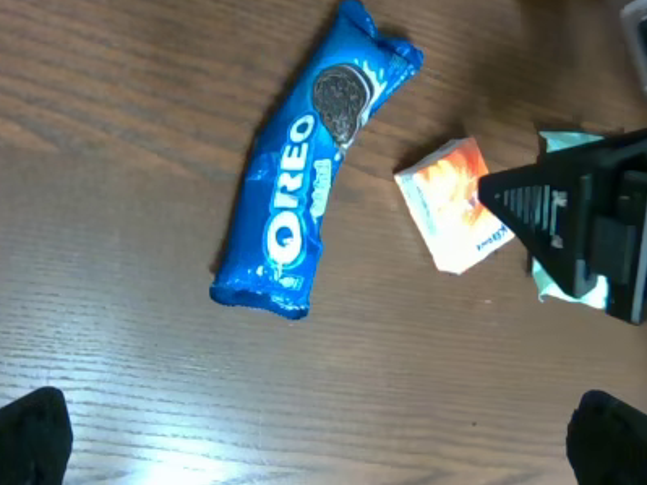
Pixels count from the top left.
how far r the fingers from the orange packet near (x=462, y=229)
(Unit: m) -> 0.260
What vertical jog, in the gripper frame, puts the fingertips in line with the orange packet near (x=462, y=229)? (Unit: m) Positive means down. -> 0.073
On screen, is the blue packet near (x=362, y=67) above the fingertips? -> yes
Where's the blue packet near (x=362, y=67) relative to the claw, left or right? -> right
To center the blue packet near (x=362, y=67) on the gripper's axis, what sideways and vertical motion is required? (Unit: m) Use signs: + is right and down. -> [0.026, -0.025]
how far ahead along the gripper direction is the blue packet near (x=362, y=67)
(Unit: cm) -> 24.3
